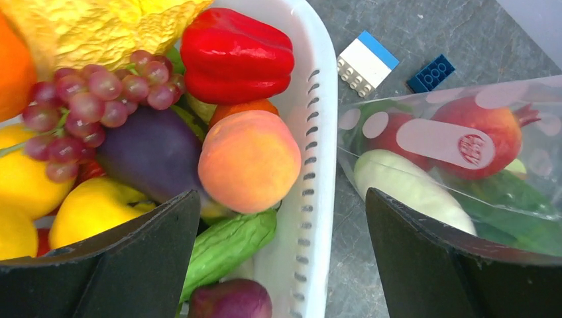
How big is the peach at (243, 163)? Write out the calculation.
True size: about 7.0 cm
Edge pixels: (203, 184), (293, 139)
Size in pixels = sqrt((293 - 203)^2 + (184 - 139)^2) = 101 px
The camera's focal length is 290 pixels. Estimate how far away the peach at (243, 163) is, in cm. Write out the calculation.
Distance from the camera = focal length * true size / size in pixels = 290 * 7.0 / 101 = 20.1 cm
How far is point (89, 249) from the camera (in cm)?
7.6
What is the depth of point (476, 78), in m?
0.441
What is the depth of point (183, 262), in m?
0.124
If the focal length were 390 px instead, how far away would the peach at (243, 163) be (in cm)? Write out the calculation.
Distance from the camera = focal length * true size / size in pixels = 390 * 7.0 / 101 = 27.0 cm
